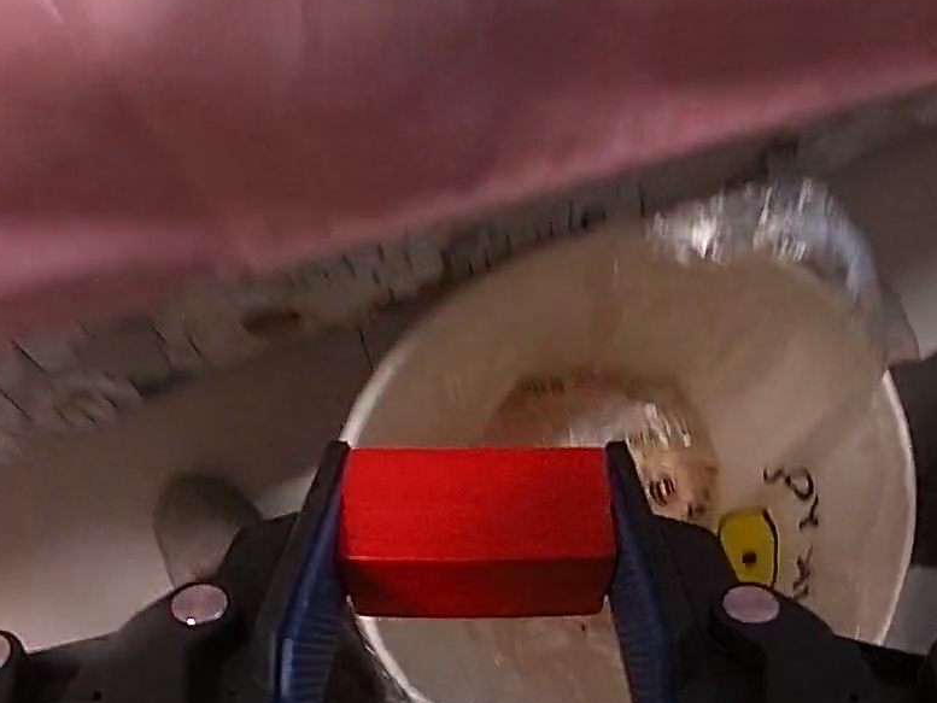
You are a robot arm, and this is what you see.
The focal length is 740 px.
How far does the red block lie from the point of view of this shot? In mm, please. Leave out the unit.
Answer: 99
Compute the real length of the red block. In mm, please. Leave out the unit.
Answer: 39
